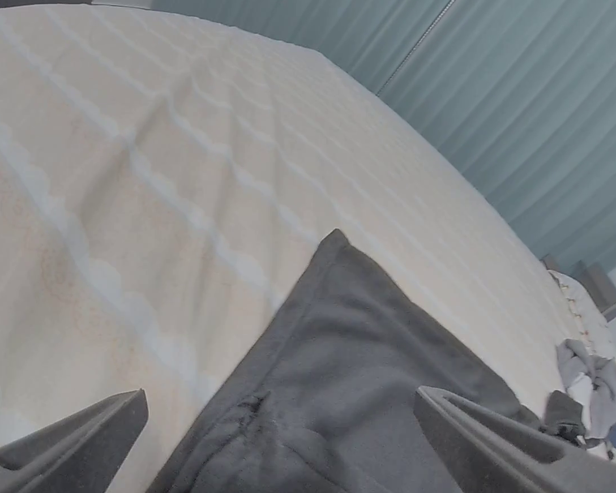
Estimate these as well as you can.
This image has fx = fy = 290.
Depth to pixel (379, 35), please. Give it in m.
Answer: about 1.248m
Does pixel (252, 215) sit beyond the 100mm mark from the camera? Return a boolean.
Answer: true
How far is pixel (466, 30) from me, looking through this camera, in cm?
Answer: about 109.8cm
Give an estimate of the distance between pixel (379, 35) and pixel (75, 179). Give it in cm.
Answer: about 156.3cm
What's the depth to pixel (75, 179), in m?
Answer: about 0.147m
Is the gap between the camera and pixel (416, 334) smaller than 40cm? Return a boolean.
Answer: true
